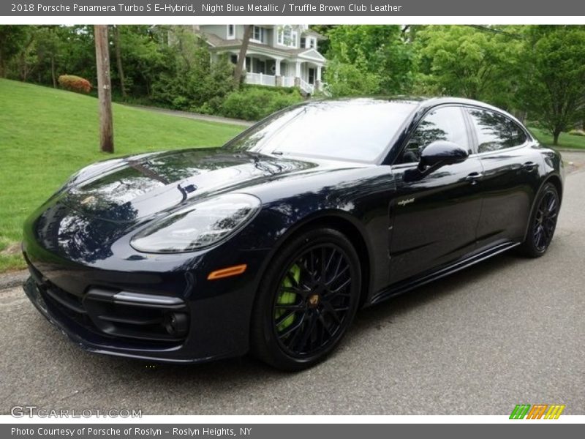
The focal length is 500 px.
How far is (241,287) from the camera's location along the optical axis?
226 centimetres

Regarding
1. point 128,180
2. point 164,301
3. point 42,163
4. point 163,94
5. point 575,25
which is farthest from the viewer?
point 163,94

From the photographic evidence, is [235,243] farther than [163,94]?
No

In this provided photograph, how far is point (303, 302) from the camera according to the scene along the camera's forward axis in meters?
2.55

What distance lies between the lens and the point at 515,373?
2.68 m

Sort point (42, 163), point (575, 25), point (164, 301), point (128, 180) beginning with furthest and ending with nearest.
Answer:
point (575, 25) > point (42, 163) > point (128, 180) > point (164, 301)

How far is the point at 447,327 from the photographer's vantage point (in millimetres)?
3230

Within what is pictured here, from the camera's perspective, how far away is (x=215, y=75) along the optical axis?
28.0 metres

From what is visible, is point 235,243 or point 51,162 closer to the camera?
point 235,243

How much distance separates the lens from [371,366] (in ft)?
8.84

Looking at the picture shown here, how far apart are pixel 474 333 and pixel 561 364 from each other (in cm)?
51

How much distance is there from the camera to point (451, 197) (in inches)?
134

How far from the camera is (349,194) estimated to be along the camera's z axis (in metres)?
2.75

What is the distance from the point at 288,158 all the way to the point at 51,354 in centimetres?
177

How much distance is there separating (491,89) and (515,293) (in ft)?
68.1

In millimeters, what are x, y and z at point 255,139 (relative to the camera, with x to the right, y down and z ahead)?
(-278, -603, 3768)

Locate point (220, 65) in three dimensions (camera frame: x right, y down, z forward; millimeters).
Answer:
(-4183, -8939, 29062)

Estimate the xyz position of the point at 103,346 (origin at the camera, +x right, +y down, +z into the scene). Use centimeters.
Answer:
(-86, 57, 227)

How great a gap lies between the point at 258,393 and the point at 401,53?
1284 cm

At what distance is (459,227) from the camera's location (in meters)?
3.57

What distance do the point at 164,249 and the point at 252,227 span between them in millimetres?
402

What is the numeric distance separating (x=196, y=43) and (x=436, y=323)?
30679mm

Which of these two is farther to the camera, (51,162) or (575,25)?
(575,25)
